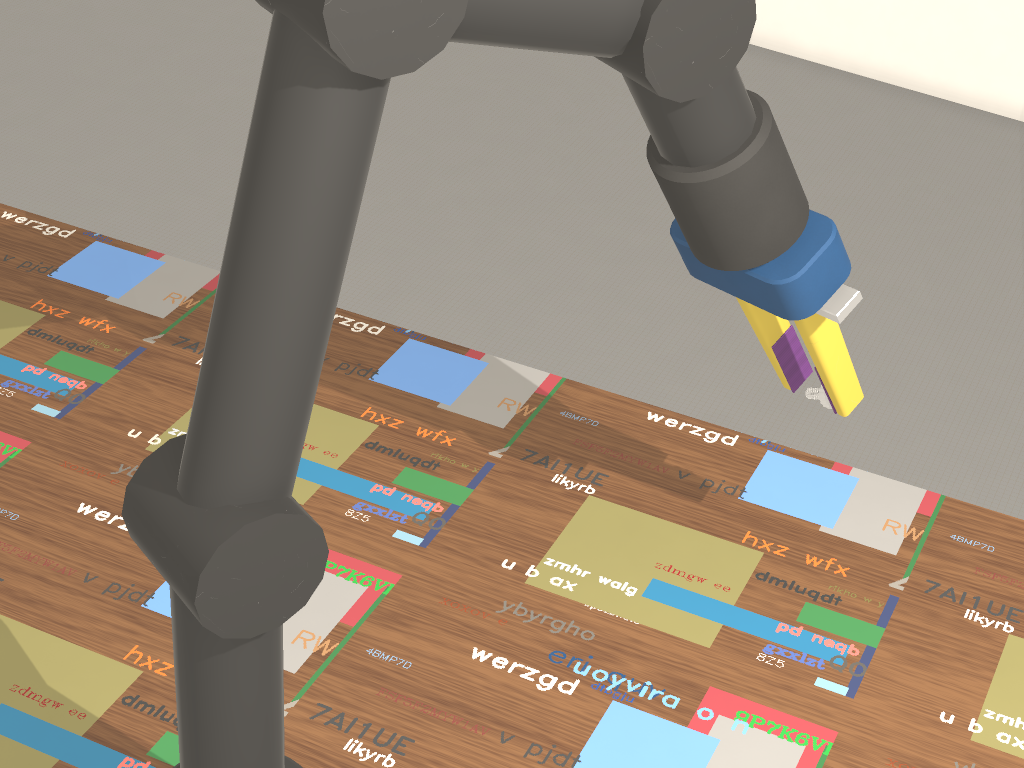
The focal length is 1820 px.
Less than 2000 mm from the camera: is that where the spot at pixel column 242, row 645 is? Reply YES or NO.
YES.
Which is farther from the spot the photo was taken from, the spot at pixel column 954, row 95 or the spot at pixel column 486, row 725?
spot at pixel column 954, row 95
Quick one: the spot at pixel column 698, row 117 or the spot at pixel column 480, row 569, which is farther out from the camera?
spot at pixel column 480, row 569
